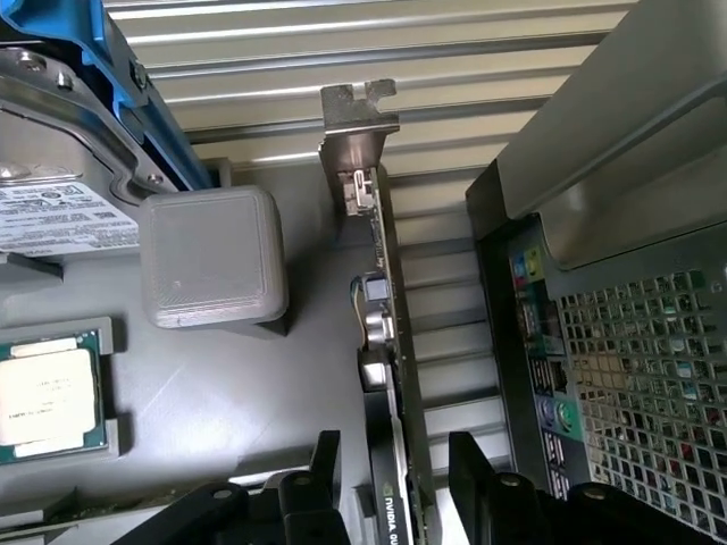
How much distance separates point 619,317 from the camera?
152 millimetres

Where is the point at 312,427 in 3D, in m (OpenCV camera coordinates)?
(-0.025, 0.074, 0.221)

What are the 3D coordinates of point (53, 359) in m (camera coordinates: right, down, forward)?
(-0.141, 0.037, 0.202)

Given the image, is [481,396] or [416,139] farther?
[416,139]

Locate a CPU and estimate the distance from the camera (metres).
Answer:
(47, 397), 0.199 metres

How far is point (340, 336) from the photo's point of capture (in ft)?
0.76

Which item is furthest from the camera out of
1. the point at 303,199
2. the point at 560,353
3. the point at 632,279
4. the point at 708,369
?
the point at 303,199

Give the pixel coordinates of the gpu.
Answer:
(383,283)

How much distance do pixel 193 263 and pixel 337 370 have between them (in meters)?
0.15

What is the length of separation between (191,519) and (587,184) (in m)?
0.18

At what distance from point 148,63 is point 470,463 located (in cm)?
26.2

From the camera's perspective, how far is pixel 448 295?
242mm

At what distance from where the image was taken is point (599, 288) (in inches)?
6.32

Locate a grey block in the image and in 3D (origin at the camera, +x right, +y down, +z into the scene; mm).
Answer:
(211, 257), at (-30, -4, 89)

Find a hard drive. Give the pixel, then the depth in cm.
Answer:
[56, 211], 15.2 cm

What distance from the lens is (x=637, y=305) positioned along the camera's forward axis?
0.14 metres

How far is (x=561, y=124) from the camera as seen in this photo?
5.78 inches

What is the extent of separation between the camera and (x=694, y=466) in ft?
0.42

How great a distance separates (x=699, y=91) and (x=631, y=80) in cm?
2.1

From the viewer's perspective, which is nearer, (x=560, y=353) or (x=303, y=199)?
(x=560, y=353)

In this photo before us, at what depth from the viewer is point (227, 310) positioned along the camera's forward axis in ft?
0.29
